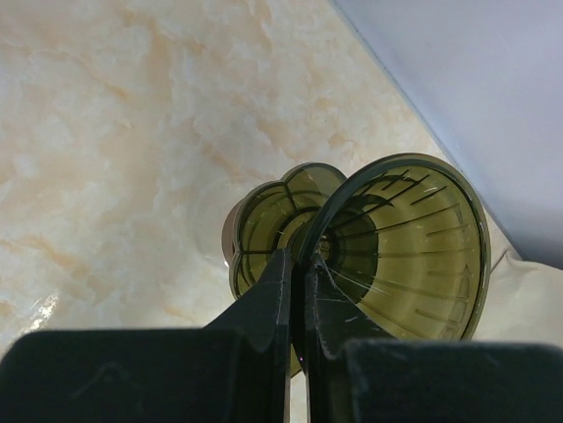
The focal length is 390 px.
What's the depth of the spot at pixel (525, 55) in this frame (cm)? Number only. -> 29
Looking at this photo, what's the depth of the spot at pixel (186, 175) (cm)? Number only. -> 33
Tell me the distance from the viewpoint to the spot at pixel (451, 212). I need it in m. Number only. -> 0.17
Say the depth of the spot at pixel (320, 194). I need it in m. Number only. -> 0.19
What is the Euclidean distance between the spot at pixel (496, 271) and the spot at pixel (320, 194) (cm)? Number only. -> 39
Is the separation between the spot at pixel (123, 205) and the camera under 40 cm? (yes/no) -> yes
